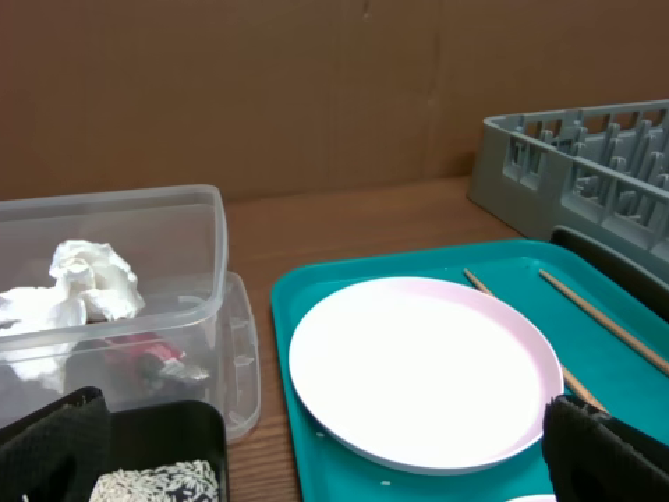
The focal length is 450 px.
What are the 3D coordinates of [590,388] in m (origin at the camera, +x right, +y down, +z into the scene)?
(0.179, 0.096, 0.316)

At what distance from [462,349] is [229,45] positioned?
41.8cm

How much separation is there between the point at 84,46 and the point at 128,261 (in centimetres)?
26.7

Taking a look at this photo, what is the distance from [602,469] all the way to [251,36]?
0.544 m

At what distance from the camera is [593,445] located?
7.9 centimetres

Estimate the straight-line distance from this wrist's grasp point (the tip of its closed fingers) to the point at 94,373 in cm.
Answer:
18.7

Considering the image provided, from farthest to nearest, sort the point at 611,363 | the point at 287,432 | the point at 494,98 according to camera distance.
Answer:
the point at 494,98 > the point at 611,363 > the point at 287,432

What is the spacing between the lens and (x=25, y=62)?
481 millimetres

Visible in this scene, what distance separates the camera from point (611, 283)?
15.90 inches

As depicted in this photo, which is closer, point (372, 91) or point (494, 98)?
point (372, 91)

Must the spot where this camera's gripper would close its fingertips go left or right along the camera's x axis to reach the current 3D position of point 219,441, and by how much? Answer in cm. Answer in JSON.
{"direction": "left", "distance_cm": 6.3}

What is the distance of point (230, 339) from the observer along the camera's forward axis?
1.165ft

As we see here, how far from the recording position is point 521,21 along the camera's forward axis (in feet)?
1.942

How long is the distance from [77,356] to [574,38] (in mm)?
700

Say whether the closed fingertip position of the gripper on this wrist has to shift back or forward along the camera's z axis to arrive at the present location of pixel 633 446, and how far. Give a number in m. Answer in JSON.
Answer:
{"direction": "back", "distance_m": 0.024}

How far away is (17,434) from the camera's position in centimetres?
6.9

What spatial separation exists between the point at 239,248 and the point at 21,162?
0.287 m

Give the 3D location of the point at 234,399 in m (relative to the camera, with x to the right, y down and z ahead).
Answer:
(-0.067, 0.100, 0.304)

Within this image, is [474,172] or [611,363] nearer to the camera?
[611,363]

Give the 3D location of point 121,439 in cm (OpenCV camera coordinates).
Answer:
(-12.1, 10.7, 25.3)

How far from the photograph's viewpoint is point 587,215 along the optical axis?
441 millimetres

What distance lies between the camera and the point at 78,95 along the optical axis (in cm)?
50.8

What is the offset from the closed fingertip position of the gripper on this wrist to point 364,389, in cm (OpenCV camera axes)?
(2.3, 6.2, 21.8)

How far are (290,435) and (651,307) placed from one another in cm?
32.2

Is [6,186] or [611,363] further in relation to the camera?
[6,186]

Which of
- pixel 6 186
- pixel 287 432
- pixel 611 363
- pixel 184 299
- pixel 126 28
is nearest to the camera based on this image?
pixel 287 432

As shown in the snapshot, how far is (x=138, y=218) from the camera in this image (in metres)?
0.373
